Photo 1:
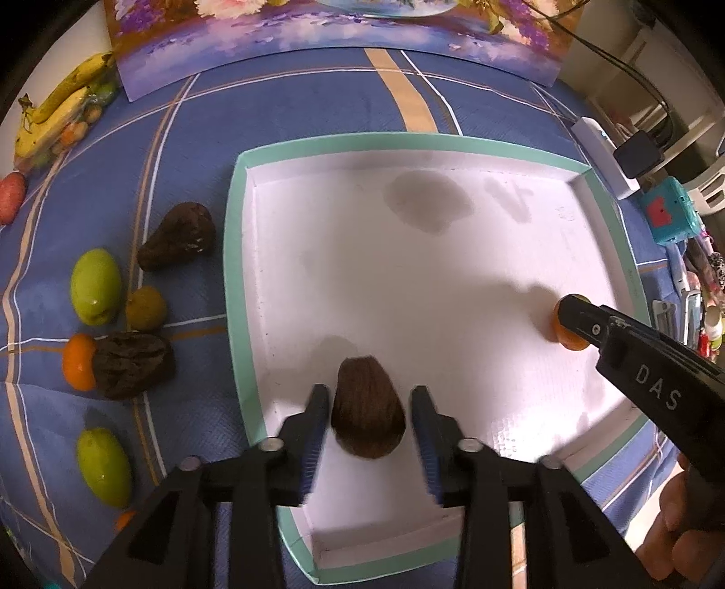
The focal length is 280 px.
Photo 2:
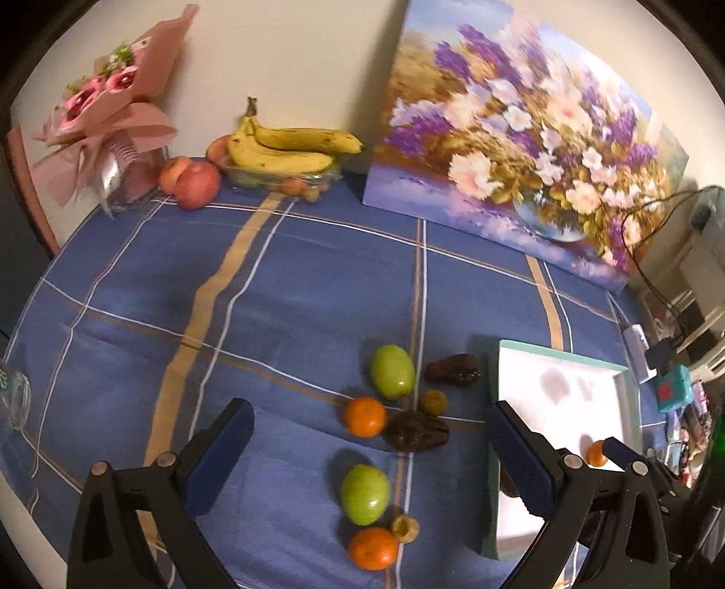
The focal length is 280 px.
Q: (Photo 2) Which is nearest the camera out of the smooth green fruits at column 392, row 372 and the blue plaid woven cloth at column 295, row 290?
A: The smooth green fruits
